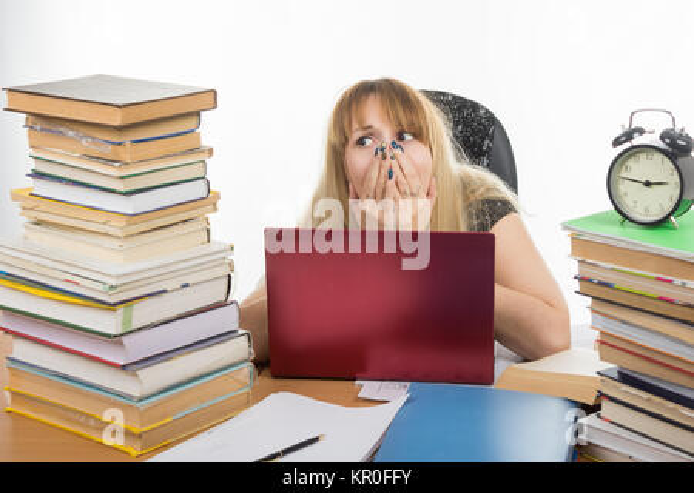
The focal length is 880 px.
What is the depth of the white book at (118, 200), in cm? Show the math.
Opposite edges: (32, 192), (207, 196)
Actual size ≈ 24.3 cm
Apparent size = √((207 - 32)² + (196 - 192)²) = 175 px
Distance from the camera = focal length · actual size / apparent size = 880 · 24.3 / 175 = 122.2 cm
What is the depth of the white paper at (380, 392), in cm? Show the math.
Opposite edges: (359, 391), (408, 392)
Actual size ≈ 7.6 cm
Apparent size = √((408 - 359)² + (392 - 391)²) = 49 px
Distance from the camera = focal length · actual size / apparent size = 880 · 7.6 / 49 = 136.5 cm
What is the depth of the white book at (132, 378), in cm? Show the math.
Opposite edges: (10, 357), (252, 351)
Actual size ≈ 34.6 cm
Apparent size = √((252 - 10)² + (357 - 351)²) = 242 px
Distance from the camera = focal length · actual size / apparent size = 880 · 34.6 / 242 = 125.8 cm
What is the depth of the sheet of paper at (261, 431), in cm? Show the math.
Opposite edges: (148, 460), (406, 395)
Actual size ≈ 36.6 cm
Apparent size = √((406 - 148)² + (460 - 395)²) = 266 px
Distance from the camera = focal length · actual size / apparent size = 880 · 36.6 / 266 = 121.1 cm
